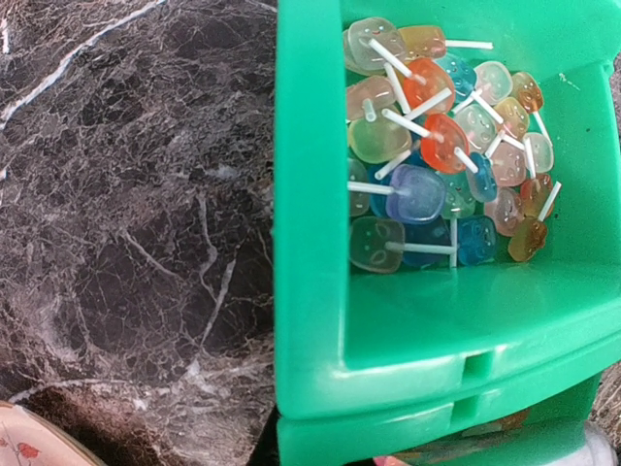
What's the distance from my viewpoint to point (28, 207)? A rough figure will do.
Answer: Around 15cm
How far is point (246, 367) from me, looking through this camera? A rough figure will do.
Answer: Around 15cm
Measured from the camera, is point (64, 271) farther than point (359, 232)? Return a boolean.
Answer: True
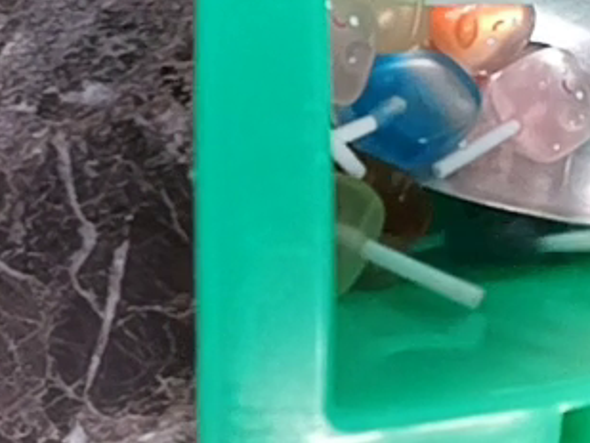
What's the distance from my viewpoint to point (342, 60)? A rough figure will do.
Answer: Around 11cm
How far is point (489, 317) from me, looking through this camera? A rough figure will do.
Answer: Around 8cm
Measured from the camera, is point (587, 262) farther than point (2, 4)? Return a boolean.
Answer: False
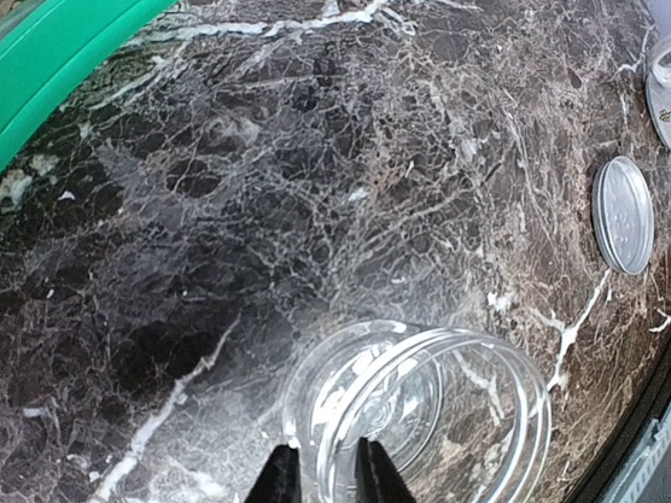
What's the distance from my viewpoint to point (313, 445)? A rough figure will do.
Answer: Around 16cm
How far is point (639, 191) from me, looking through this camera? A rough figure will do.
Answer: Around 25cm
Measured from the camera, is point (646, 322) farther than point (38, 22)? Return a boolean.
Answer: True
